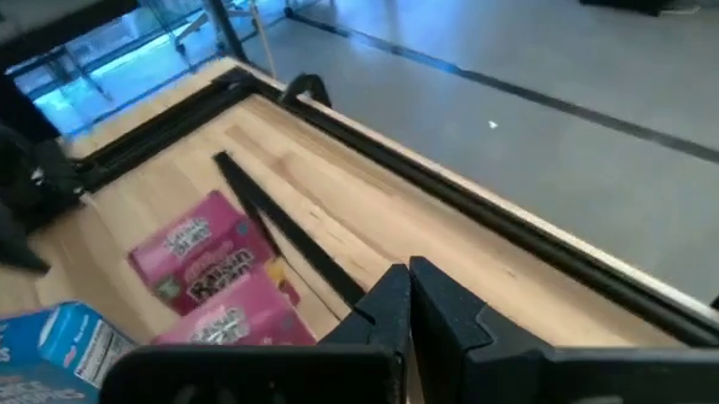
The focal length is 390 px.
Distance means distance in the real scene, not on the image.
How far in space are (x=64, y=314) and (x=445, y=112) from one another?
1969mm

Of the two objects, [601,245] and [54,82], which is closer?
[601,245]

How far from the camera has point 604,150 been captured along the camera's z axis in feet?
5.352

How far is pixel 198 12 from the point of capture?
345.6cm

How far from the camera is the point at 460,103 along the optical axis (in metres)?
2.063

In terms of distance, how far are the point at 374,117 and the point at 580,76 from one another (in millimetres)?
1094

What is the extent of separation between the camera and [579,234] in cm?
138.8

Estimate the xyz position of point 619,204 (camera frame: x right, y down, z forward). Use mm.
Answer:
(978, 9, 1439)

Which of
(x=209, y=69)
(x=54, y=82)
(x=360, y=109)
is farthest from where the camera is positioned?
(x=54, y=82)

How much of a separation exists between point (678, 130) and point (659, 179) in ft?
1.066

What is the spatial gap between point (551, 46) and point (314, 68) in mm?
1473

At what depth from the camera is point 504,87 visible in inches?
81.59

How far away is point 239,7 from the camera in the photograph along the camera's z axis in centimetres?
332.4

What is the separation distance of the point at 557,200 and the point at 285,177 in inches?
51.59

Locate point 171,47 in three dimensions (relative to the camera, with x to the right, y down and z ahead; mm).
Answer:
(-1575, -1297, 3334)

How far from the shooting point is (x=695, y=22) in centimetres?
211.3

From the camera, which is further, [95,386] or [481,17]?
[481,17]

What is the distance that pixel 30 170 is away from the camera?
0.561 metres

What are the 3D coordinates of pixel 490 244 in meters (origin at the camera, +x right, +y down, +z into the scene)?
(0.135, 0.044, 0.400)

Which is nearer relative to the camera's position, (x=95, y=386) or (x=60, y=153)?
(x=95, y=386)

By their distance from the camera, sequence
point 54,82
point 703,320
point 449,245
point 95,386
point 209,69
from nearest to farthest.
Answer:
point 95,386
point 703,320
point 449,245
point 209,69
point 54,82

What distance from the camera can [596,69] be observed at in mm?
2017

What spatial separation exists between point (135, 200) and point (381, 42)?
2.426m
